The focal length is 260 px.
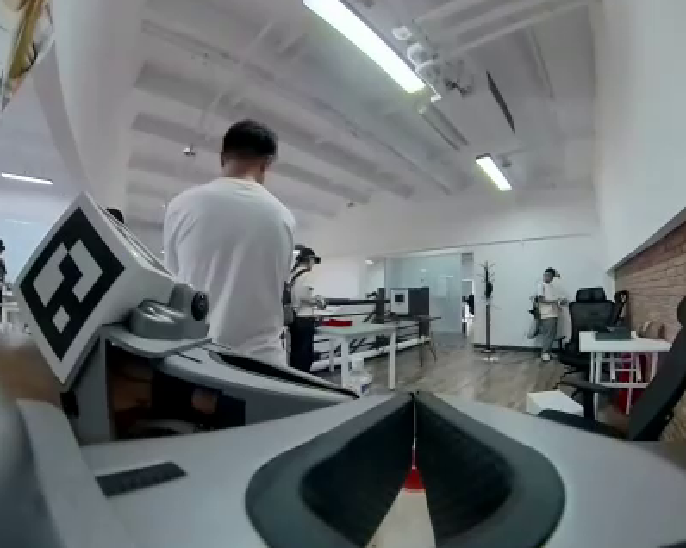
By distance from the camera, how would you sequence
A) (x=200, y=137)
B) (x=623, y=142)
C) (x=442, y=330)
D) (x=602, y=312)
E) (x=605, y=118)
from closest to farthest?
(x=623, y=142) → (x=605, y=118) → (x=602, y=312) → (x=200, y=137) → (x=442, y=330)

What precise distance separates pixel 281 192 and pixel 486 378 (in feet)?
17.242

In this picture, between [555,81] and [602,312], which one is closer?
[555,81]

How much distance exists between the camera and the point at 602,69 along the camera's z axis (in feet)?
3.377

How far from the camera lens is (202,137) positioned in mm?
3919

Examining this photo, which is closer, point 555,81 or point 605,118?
point 605,118

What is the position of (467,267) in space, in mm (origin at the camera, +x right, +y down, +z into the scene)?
(2503, -114, 4836)

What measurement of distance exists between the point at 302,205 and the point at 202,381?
6.228 meters

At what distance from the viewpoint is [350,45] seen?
2065mm

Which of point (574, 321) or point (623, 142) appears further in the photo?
point (574, 321)

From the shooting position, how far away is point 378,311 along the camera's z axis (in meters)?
5.493

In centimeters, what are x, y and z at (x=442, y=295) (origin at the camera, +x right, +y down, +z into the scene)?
(203.8, 46.6, 512.9)

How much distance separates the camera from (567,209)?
337.6cm

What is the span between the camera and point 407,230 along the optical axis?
5.892 meters

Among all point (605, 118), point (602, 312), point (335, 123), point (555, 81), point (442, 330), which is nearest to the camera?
point (605, 118)

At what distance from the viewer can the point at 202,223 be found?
704 mm

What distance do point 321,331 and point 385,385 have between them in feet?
3.933

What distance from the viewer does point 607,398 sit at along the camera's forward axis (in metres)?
1.554

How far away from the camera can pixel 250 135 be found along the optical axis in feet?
2.953

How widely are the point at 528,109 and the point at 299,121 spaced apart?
123.60 inches

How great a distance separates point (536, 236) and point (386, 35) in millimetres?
4047

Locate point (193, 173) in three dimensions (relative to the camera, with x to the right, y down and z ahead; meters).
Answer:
(-3.037, -1.929, 4.932)

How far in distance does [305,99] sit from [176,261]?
9.985 ft
